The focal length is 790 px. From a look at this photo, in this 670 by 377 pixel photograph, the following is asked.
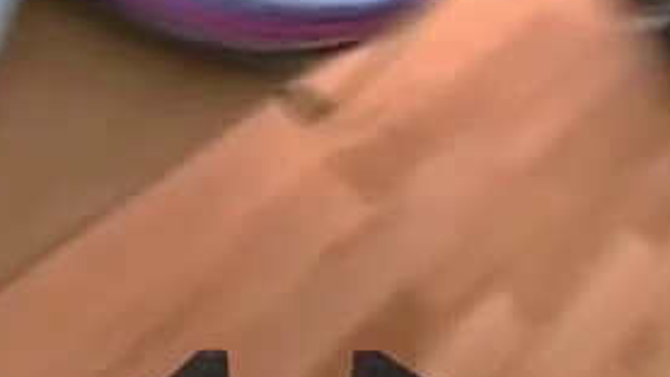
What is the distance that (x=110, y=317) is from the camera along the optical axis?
37.1 centimetres

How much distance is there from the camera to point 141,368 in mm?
367

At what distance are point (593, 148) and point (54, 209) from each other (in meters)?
0.453

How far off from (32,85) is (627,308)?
0.429m

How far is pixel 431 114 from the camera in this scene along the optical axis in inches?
20.99

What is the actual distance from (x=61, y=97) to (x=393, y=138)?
0.947ft

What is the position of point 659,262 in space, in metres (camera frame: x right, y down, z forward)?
(0.222, 0.053, 0.575)

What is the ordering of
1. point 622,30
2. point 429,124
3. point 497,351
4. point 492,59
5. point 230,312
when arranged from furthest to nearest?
point 622,30 → point 492,59 → point 429,124 → point 497,351 → point 230,312

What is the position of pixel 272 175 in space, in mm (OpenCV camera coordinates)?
(-37, -7, 453)

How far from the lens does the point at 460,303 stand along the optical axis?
0.477 metres

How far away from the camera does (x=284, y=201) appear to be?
0.449m

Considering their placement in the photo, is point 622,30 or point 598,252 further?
point 622,30

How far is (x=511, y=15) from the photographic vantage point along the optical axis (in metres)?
0.617

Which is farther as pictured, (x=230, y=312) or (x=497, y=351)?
(x=497, y=351)

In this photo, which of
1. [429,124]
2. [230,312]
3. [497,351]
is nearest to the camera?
[230,312]

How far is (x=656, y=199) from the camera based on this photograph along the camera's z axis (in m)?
0.603

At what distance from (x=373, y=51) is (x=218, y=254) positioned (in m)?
0.193

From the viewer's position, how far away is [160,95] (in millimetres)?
264

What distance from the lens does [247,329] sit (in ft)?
1.325

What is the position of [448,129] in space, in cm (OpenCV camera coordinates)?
(7.2, -3.8, 53.5)

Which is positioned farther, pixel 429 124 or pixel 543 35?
pixel 543 35

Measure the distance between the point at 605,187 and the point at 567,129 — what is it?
49 mm

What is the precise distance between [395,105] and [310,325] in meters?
0.169
